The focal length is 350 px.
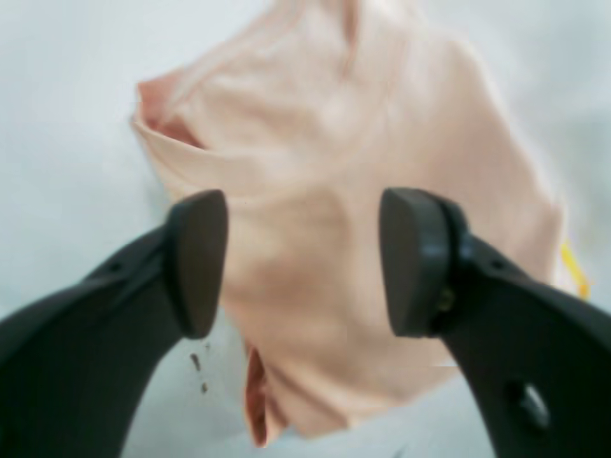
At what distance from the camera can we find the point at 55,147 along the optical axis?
25.3 centimetres

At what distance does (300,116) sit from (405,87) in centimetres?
6.3

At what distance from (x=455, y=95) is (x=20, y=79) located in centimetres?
31.4

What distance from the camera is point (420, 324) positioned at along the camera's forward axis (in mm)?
87

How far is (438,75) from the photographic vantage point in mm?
196

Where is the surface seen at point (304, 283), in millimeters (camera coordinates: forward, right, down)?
(197, 0, 31)

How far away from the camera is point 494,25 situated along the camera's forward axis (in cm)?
19.2

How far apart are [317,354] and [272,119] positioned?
0.464 feet

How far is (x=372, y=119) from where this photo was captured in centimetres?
20.2

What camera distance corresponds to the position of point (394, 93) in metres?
0.200

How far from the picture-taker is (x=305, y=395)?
0.188 m

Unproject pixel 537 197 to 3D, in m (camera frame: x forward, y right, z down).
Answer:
(0.180, 0.123, -0.017)

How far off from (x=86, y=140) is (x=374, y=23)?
0.208 m

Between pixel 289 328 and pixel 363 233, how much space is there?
2.67 inches

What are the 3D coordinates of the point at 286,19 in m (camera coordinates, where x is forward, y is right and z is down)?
(0.213, -0.012, -0.129)

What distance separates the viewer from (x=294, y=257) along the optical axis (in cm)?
19.9

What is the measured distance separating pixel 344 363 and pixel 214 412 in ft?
0.278

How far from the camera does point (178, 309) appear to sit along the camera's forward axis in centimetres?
8.6
